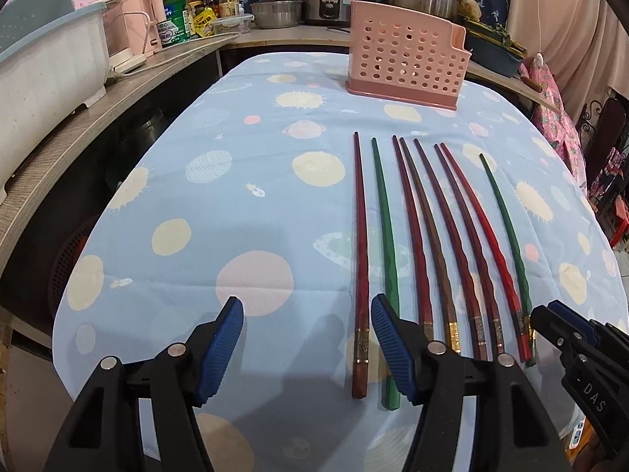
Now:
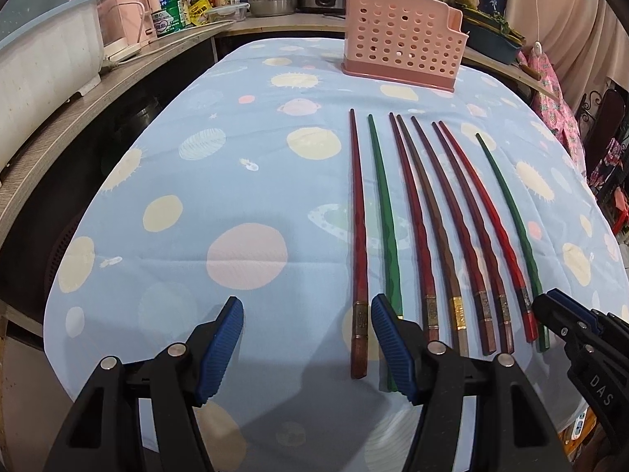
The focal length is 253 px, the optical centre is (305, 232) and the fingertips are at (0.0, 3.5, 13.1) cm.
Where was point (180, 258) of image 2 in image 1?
[190, 283]
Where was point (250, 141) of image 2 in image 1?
[256, 165]
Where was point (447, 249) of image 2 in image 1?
[445, 275]
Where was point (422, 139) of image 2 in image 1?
[424, 163]
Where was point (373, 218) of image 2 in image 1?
[376, 246]
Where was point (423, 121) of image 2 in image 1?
[426, 143]
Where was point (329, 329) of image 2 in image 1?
[332, 353]
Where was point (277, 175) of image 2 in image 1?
[283, 202]
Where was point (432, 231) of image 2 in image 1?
[431, 258]
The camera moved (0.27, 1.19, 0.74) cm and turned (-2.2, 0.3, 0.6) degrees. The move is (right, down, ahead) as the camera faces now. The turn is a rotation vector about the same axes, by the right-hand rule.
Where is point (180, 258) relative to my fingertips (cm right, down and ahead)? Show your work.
In image 1: (190, 283)
Lens distortion: too large to triangulate
Depth by eye ≈ 14.5 cm
Right of the camera ≈ -7.9 cm
Down from the camera ≈ 1.7 cm
From the fingertips = (right, down, depth) - fingertips = (-7.9, 1.7, 14.5) - (0.0, 3.5, 13.1) = (-7.9, -1.8, 1.4) cm
Between the fingers? no
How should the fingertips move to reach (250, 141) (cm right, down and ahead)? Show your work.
In image 1: (256, 165)
Lens distortion: too large to triangulate
Depth by eye ≈ 20.8 cm
Right of the camera ≈ -4.9 cm
Down from the camera ≈ -7.9 cm
From the fingertips = (right, down, depth) - fingertips = (-4.9, -7.9, 20.8) - (0.0, 3.5, 13.1) = (-4.9, -11.4, 7.7) cm
Between the fingers? no
